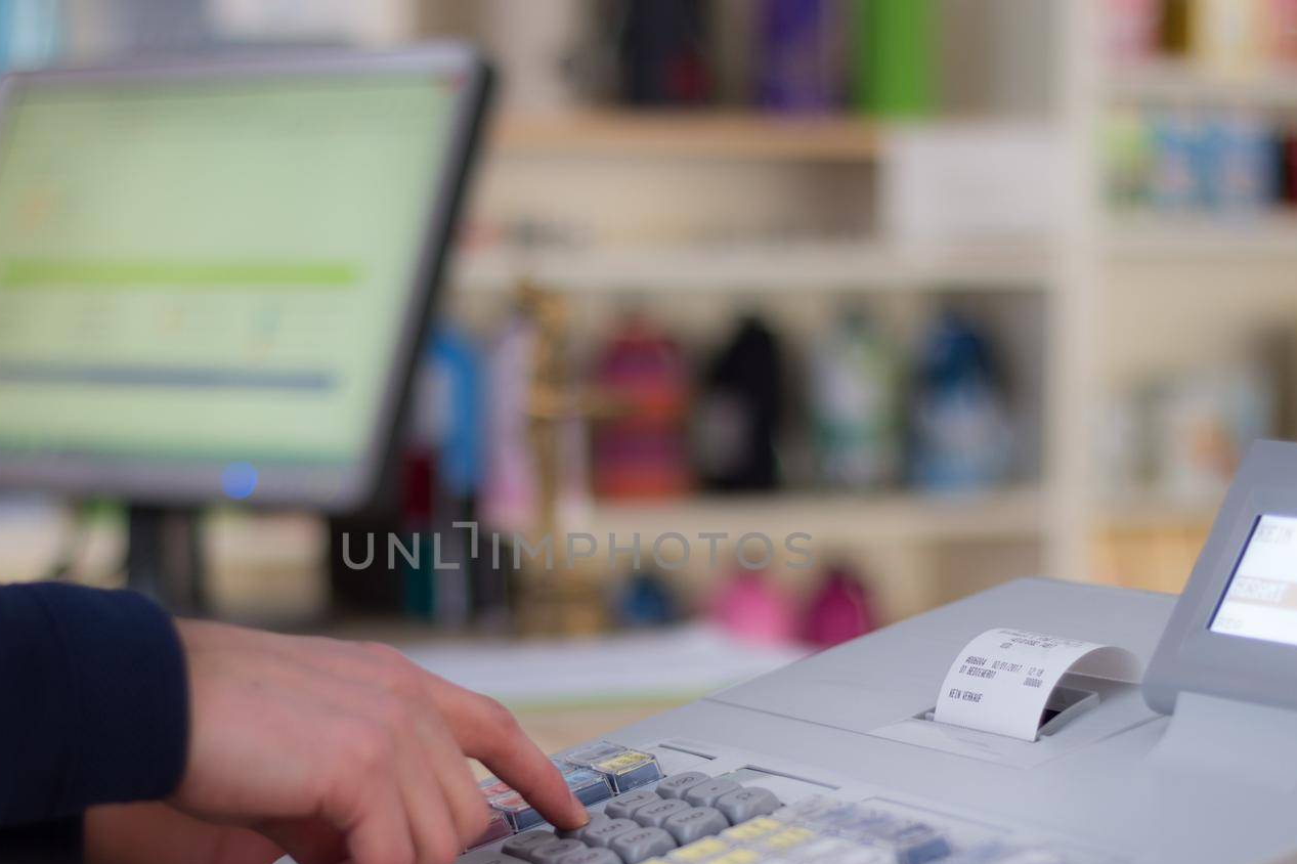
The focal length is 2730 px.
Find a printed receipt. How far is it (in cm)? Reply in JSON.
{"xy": [1021, 679], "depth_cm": 108.4}
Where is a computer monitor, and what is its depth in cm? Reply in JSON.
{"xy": [191, 275], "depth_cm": 164.4}
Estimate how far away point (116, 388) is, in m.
1.646
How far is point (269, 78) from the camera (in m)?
1.669
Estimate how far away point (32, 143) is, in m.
1.723
